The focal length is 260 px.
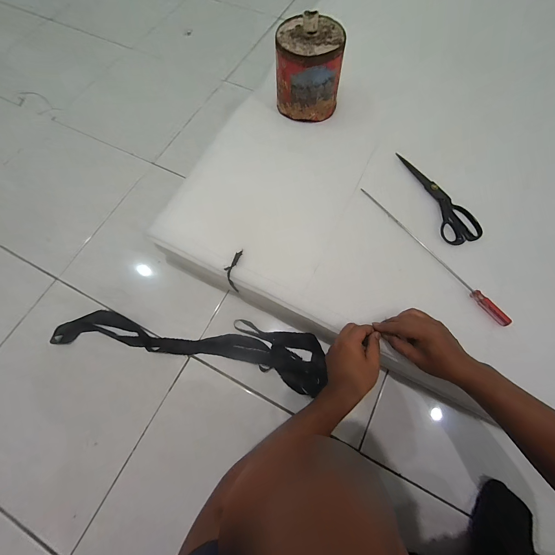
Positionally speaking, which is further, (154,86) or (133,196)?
(154,86)

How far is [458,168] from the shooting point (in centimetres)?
56.9

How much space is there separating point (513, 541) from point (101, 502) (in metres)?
0.761

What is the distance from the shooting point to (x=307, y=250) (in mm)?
509

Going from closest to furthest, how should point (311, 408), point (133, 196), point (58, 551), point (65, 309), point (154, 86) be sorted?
1. point (311, 408)
2. point (58, 551)
3. point (65, 309)
4. point (133, 196)
5. point (154, 86)

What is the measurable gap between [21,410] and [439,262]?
0.878 m

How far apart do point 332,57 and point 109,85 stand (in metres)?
0.776

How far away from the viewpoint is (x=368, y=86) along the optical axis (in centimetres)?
62.4

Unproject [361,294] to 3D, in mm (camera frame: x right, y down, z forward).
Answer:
(156, 33, 479)

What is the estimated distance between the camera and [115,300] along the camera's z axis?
61.5 centimetres

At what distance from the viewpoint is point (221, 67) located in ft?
3.005

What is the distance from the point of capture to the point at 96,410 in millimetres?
531

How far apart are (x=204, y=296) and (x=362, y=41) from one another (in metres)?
0.700

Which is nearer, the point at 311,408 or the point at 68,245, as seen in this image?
the point at 311,408

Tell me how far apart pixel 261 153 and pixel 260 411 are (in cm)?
55.7

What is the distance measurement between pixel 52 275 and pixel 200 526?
25.31 inches

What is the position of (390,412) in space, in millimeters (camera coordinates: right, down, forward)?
(237, 283, 537)

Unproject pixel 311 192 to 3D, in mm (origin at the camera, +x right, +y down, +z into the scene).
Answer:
(74, -184, 552)

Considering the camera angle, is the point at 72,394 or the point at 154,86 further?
the point at 154,86

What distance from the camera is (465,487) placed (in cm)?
48.3

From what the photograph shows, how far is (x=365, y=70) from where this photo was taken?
610 millimetres

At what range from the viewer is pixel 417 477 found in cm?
49.7

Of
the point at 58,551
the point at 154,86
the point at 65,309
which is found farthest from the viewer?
the point at 154,86
